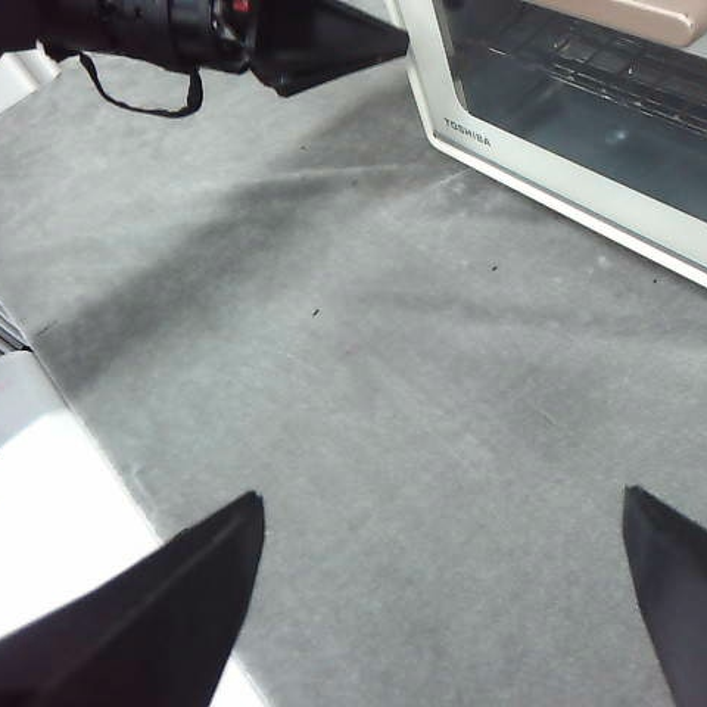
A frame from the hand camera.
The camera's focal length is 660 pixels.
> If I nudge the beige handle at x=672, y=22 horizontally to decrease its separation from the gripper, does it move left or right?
left
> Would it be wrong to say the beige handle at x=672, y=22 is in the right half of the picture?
no
